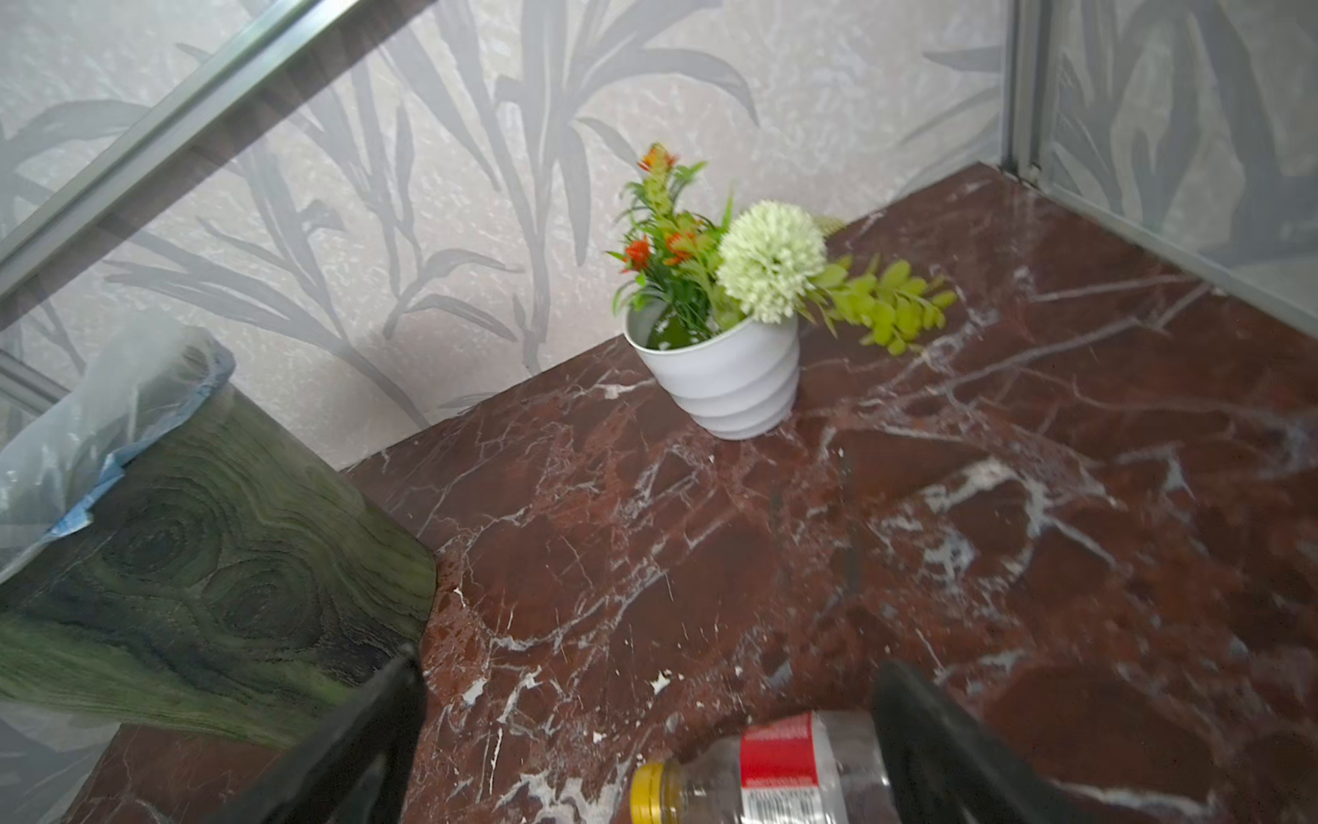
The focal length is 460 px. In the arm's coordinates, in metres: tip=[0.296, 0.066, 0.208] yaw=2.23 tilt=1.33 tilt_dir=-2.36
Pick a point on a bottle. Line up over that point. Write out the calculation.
Bottle: pixel (798, 770)
Going straight down, the gripper lands at: (803, 810)
Gap right in the picture ≈ 0.001 m
Gap up in the picture ≈ 0.012 m
Picture right, in the arm's axes = (cos(yaw), sin(yaw)) = (cos(2.23), sin(2.23)) = (-0.612, 0.790)
Picture up, in the arm's axes = (-sin(yaw), cos(yaw)) = (-0.790, -0.612)
Move = gap right × picture right + gap up × picture up = 0.001 × (-0.612, 0.790) + 0.012 × (-0.790, -0.612) = (-0.010, -0.007) m
Goal = tip + move = (0.296, 0.066) + (-0.010, -0.007) = (0.286, 0.059) m
Distance to move = √((-0.010)² + (-0.007)²) = 0.012 m
Lined up before the move (within 0.02 m)? 0.012 < 0.02, so yes
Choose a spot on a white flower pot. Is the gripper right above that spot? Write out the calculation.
White flower pot: pixel (730, 379)
Going straight down, the gripper lands at: (803, 810)
Gap right in the picture ≈ 0.012 m (as if seen from straight overhead; perspective puts the point's pixel left of the landing spot)
Gap up in the picture ≈ 0.220 m
Picture right, in the arm's axes = (cos(yaw), sin(yaw)) = (cos(2.23), sin(2.23)) = (-0.612, 0.790)
Picture up, in the arm's axes = (-sin(yaw), cos(yaw)) = (-0.790, -0.612)
Move = gap right × picture right + gap up × picture up = 0.012 × (-0.612, 0.790) + 0.220 × (-0.790, -0.612) = (-0.181, -0.125) m
Goal = tip + move = (0.296, 0.066) + (-0.181, -0.125) = (0.115, -0.059) m
Distance to move = √((-0.181)² + (-0.125)²) = 0.220 m
Lined up (within 0.02 m)? 0.220 ≥ 0.02, so no
